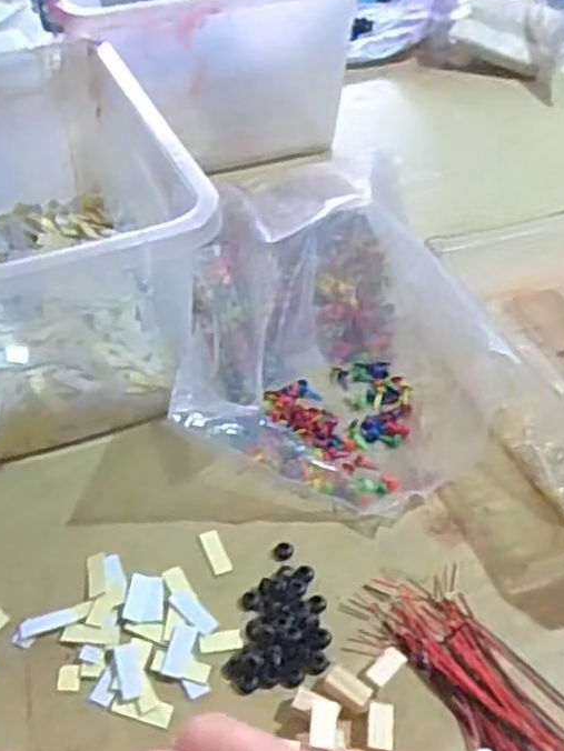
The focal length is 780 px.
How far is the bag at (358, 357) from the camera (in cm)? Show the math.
Endpoints: (377, 155), (377, 516)
True size ≈ 22.0 cm
Size in pixels = 516 - 155 = 361 px
Depth = focal length · true size / size in pixels = 780 · 22.0 / 361 = 47.5 cm
